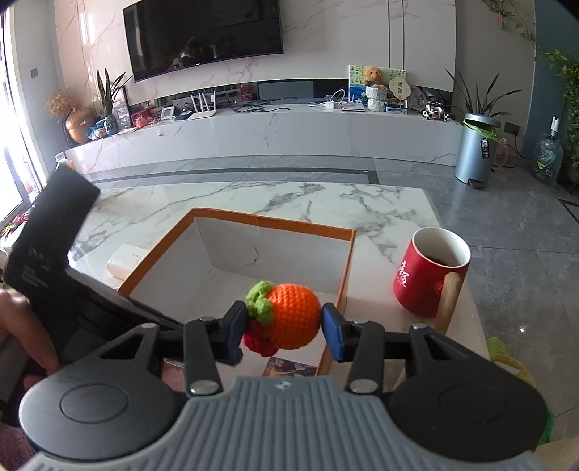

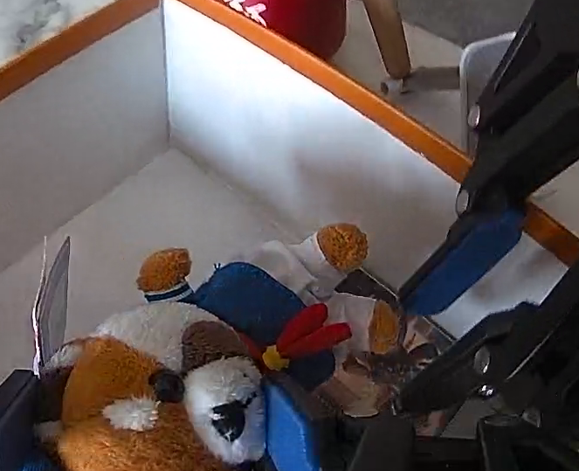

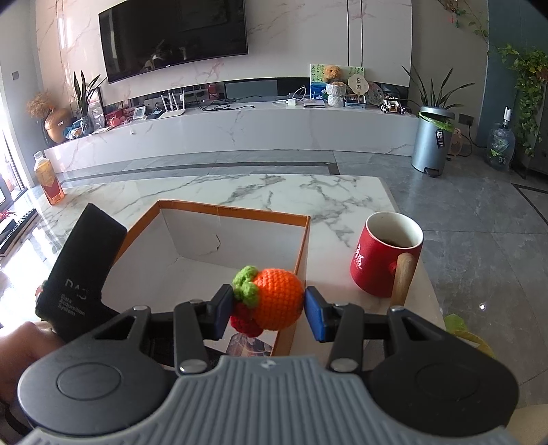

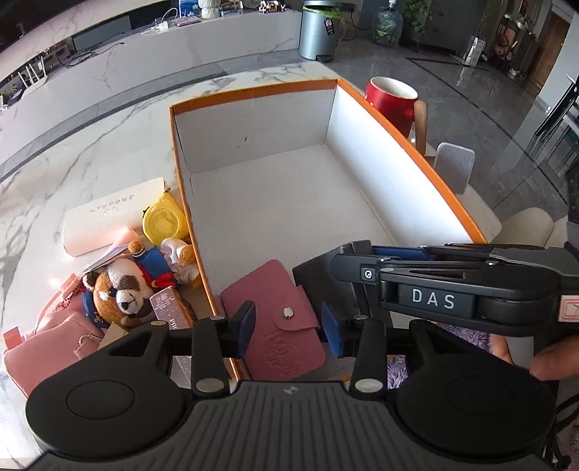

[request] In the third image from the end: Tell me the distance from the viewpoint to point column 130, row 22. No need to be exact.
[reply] 262 millimeters
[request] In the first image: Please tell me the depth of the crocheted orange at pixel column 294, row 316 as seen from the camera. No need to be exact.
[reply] 124 millimeters
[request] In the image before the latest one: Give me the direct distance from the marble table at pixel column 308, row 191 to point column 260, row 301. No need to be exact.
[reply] 432 millimeters
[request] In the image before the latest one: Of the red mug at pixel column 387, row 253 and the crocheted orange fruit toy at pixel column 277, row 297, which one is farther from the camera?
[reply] The red mug
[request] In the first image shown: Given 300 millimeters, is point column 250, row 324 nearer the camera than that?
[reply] Yes
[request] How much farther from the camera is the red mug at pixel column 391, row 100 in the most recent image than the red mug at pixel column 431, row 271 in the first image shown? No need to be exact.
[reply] 67 millimeters
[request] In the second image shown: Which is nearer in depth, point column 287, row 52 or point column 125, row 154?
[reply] Point column 287, row 52
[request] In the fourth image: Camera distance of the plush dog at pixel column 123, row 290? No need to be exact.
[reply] 195 millimeters
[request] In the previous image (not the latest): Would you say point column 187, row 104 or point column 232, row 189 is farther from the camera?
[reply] Point column 187, row 104
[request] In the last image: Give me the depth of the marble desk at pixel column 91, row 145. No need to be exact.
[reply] 376 millimeters
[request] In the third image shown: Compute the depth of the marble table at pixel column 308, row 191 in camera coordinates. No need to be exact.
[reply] 537 millimeters
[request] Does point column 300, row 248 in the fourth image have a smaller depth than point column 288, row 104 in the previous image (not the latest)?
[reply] Yes
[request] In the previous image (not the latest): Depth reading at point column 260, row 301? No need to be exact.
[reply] 125 millimeters
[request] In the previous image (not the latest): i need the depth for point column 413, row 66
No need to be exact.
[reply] 1414 millimeters
